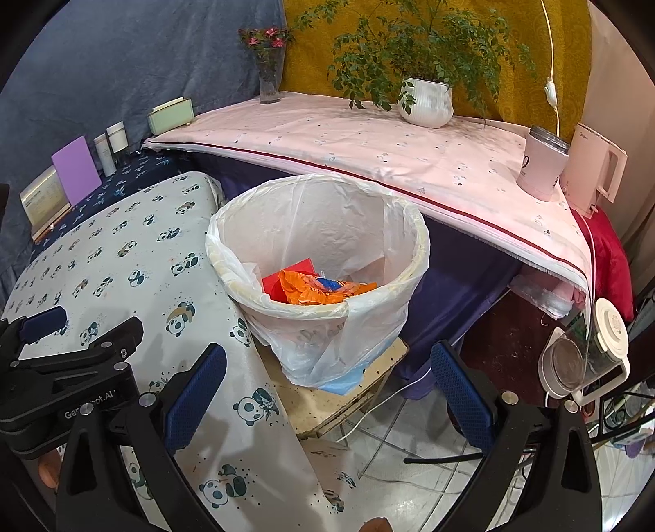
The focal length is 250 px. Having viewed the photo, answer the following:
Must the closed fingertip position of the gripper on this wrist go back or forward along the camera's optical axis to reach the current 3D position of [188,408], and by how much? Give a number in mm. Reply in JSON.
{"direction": "back", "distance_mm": 60}

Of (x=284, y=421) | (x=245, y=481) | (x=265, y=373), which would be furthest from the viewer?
(x=265, y=373)

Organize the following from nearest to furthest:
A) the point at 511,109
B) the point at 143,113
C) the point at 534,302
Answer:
the point at 534,302
the point at 511,109
the point at 143,113

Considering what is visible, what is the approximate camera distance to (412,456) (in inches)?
26.70

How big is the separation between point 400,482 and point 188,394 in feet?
2.926

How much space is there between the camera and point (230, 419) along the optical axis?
0.490 feet

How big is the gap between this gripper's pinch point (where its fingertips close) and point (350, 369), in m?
0.158

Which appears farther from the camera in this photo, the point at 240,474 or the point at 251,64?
the point at 251,64

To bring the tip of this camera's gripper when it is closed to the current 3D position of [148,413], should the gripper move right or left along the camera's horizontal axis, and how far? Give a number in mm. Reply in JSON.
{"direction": "left", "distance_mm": 57}

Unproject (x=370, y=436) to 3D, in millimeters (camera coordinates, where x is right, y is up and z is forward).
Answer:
(141, -557, 742)

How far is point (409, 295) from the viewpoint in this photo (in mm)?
231

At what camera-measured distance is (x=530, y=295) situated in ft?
0.985

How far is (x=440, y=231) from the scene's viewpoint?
0.444m

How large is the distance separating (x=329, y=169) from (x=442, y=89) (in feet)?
1.463

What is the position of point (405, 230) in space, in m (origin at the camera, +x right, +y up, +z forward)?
(0.093, 0.054, 0.296)

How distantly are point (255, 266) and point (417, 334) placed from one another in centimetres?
57.5

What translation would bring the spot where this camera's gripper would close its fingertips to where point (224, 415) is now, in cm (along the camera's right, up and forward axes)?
(-7.6, -6.4, 2.1)

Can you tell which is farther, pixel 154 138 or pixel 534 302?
pixel 154 138

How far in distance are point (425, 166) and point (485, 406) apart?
0.363 metres

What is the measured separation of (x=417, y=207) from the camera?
0.310 m

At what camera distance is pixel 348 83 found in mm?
539

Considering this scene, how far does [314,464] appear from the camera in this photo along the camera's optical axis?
22.9 centimetres

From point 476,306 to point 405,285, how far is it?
39.9 centimetres

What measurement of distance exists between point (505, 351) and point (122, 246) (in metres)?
0.764

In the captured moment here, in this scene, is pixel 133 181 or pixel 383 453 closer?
pixel 133 181

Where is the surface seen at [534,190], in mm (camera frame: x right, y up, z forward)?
(367, 153, 324)

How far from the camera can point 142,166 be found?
2.245 ft
